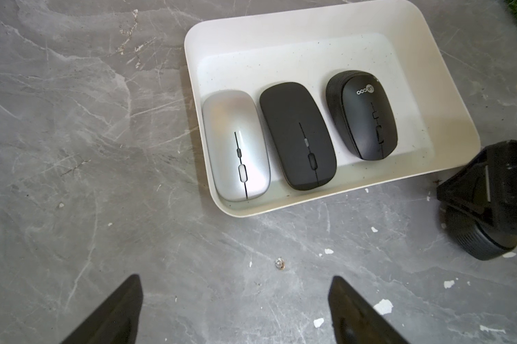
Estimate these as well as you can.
**For a two-finger grasp, how wide is the black mouse at (293, 116)? In millimeters, please. Format: JSON**
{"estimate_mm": 55}

**Longest visible extent of the silver mouse at (233, 129)? In millimeters, please. Format: JSON**
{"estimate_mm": 108}

**Would a 140 millimetres slot accommodate the silver mouse at (233, 129) widthwise? Format: JSON**
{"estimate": true}

**Could you tell me how long the black mouse at (293, 116) is in the real world? In millimeters, please. Format: JSON**
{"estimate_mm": 108}

